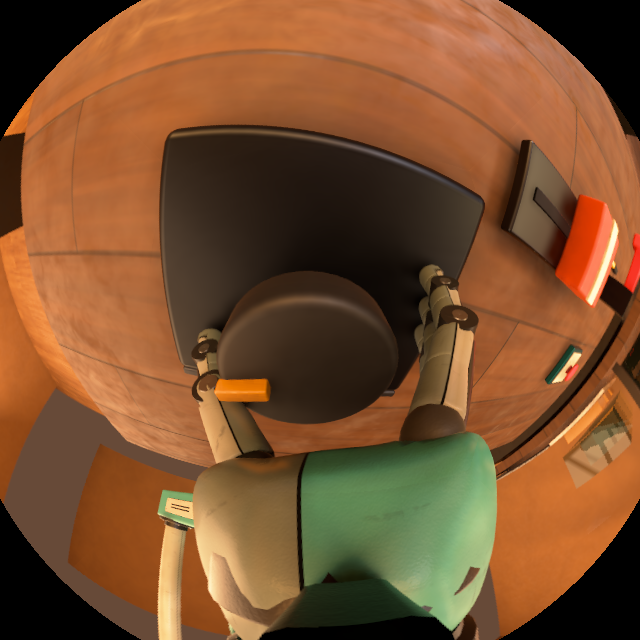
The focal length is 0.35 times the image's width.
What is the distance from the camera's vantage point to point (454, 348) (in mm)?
54

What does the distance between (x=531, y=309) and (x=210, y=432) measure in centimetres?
29.5

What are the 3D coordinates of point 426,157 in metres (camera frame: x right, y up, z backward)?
(0.064, 0.097, -0.096)

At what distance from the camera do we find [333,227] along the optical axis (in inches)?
3.79

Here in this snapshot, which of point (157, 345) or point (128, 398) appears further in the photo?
point (128, 398)

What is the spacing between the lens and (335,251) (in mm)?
103

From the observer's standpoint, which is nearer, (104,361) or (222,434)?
(222,434)

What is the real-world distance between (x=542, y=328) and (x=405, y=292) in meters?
0.254

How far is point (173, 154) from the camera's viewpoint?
0.067 meters

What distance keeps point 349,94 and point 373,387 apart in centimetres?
15.0

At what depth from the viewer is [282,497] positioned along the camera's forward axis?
26 millimetres

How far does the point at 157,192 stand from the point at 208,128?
0.062 metres

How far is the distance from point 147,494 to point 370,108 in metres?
5.410

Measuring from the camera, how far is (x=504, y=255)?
132 mm

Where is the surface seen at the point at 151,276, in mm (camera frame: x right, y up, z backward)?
(-125, 32, -128)

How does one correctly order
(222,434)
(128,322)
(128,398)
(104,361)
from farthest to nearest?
(128,398) > (104,361) > (128,322) > (222,434)

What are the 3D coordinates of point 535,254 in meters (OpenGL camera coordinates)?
(0.189, 0.057, -0.121)

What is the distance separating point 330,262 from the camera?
10.6 centimetres

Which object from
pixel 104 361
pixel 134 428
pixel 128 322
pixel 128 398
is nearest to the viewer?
pixel 128 322

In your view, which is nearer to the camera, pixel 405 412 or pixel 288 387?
pixel 288 387

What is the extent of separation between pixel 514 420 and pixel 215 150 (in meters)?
0.686

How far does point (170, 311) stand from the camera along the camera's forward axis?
0.116 m

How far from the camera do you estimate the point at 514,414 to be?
1.085ft
